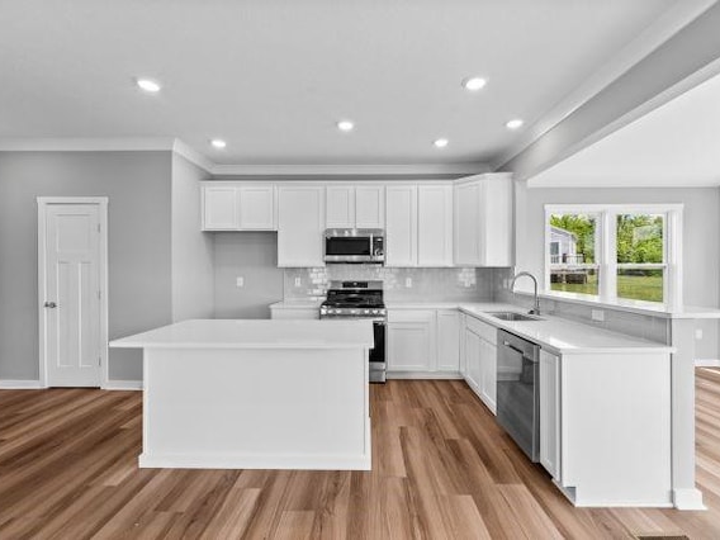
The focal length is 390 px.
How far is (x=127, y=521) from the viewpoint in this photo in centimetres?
205

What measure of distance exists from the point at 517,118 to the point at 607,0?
5.23ft

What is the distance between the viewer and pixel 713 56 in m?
1.84

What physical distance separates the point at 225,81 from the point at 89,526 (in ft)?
9.39

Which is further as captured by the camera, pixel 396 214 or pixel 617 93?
pixel 396 214

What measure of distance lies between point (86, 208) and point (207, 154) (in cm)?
141

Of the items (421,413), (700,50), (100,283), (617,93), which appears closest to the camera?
(700,50)

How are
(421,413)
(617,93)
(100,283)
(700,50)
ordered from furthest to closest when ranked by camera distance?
1. (100,283)
2. (421,413)
3. (617,93)
4. (700,50)

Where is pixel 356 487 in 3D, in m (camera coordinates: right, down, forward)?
(-0.02, 1.31, 2.34)

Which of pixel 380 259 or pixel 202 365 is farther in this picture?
pixel 380 259

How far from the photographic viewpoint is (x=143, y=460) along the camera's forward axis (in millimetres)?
2577

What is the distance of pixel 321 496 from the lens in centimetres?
226

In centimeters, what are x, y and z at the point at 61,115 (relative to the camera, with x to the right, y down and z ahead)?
(-269, -139, 356)

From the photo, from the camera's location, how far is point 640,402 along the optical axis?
210cm

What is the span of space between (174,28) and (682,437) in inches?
143

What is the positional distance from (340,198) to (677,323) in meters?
3.64

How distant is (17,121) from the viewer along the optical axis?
3.70 m

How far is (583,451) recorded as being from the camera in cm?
214

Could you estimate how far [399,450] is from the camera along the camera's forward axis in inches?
110

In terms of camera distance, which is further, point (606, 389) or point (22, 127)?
point (22, 127)

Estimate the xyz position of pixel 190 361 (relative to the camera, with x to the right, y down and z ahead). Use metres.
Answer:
(-1.11, 0.61, 2.59)

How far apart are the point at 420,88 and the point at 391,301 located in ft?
9.19

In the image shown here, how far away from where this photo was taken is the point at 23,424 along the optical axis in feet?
11.0
